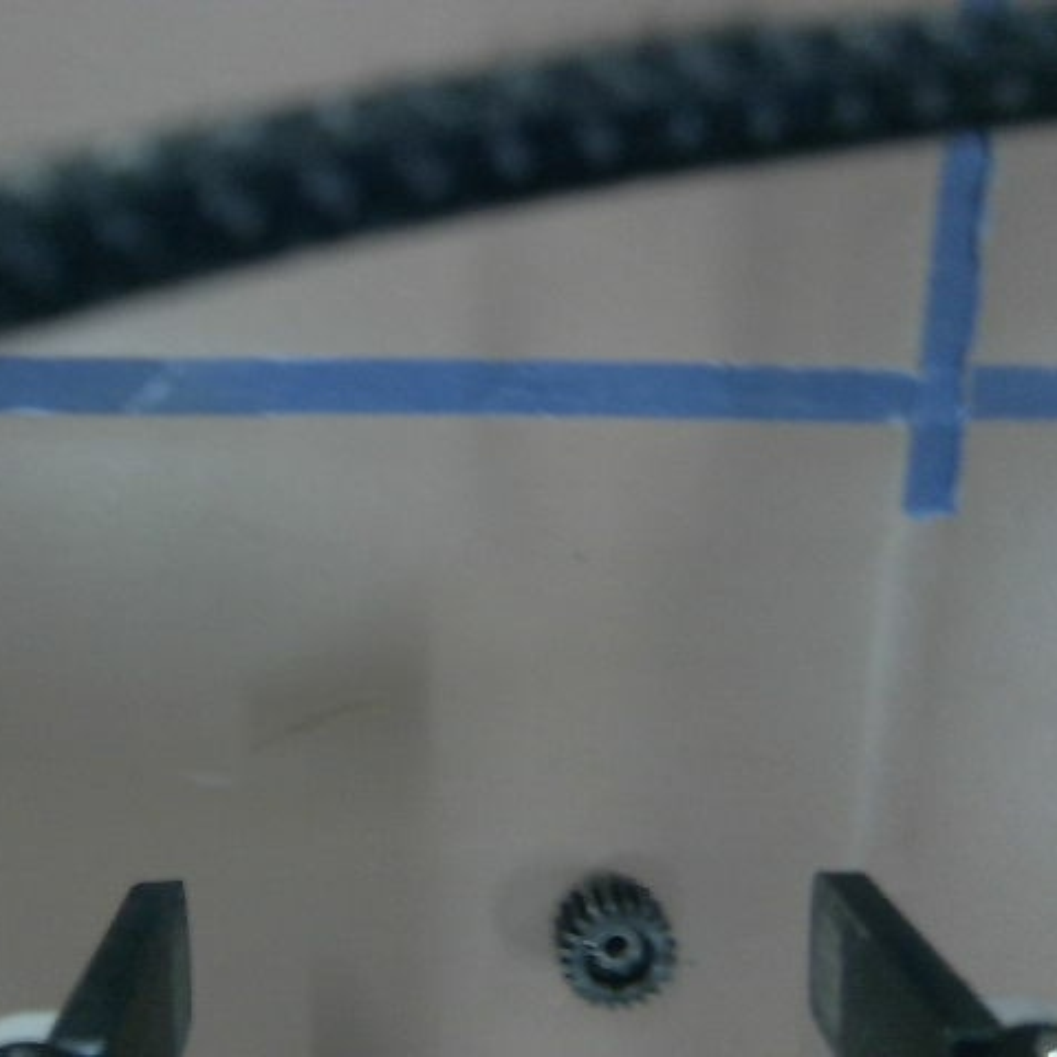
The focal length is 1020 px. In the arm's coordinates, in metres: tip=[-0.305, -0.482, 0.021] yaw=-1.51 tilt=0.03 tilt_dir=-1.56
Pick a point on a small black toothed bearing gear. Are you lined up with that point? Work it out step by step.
Small black toothed bearing gear: pixel (615, 941)
Spot straight below the gripper: (475, 817)
Error right in the image ≈ 0.026 m
Error up in the image ≈ -0.025 m
Image right, in the arm's axes = (cos(yaw), sin(yaw)) = (cos(-1.51), sin(-1.51)) = (0.061, -0.998)
Image up, in the arm's axes = (-sin(yaw), cos(yaw)) = (0.998, 0.061)
Move = error right × image right + error up × image up = 0.026 × (0.061, -0.998) + (-0.025) × (0.998, 0.061) = (-0.023, -0.027) m
Target = tip + move = (-0.305, -0.482) + (-0.023, -0.027) = (-0.328, -0.509) m
Length of the move = √((-0.023)² + (-0.027)²) = 0.035 m
Lined up (within 0.02 m)? 0.035 ≥ 0.02, so no
